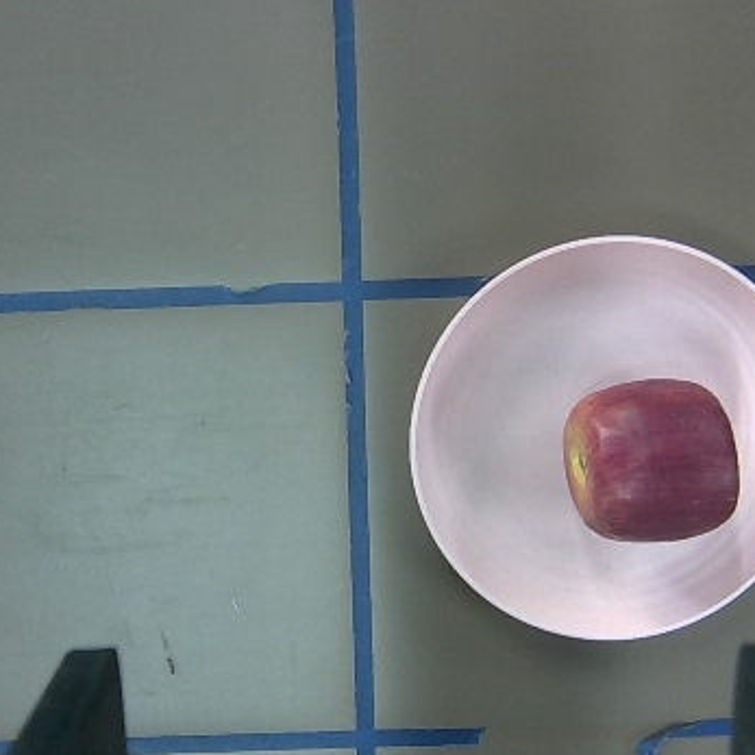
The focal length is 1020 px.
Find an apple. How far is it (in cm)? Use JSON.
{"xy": [656, 460], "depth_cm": 43.4}
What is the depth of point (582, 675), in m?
0.532
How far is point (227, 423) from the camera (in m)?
0.514
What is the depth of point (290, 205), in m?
0.498
